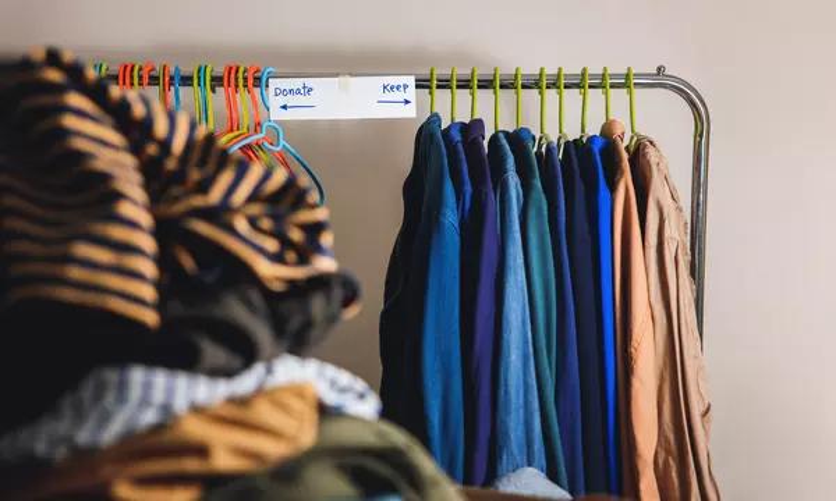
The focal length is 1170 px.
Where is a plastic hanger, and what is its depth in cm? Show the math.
Location: (280, 138)
Edge pixels: (261, 74), (319, 203)
Apparent span = √((319 − 261)² + (203 − 74)²) = 141 px
True span ≈ 29.7 cm
Depth = focal length × true span / apparent span = 1170 × 29.7 / 141 = 246.4 cm
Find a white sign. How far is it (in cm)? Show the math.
Location: (342, 98)
Edge pixels: (269, 99), (414, 96)
Apparent span = √((414 − 269)² + (99 − 96)²) = 145 px
True span ≈ 30.0 cm
Depth = focal length × true span / apparent span = 1170 × 30.0 / 145 = 242.1 cm
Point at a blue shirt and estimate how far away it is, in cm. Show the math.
Location: (431, 316)
Edge pixels: (434, 113), (436, 461)
Apparent span = √((436 − 434)² + (461 − 113)²) = 348 px
True span ≈ 64.9 cm
Depth = focal length × true span / apparent span = 1170 × 64.9 / 348 = 218.2 cm
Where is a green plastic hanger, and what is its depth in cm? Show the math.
Location: (474, 91)
Edge pixels: (473, 118), (475, 67)
Apparent span = √((475 − 473)² + (118 − 67)²) = 51 px
True span ≈ 10.9 cm
Depth = focal length × true span / apparent span = 1170 × 10.9 / 51 = 250.1 cm
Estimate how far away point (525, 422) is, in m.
2.185
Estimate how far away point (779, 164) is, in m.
2.889
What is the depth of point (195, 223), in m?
1.493
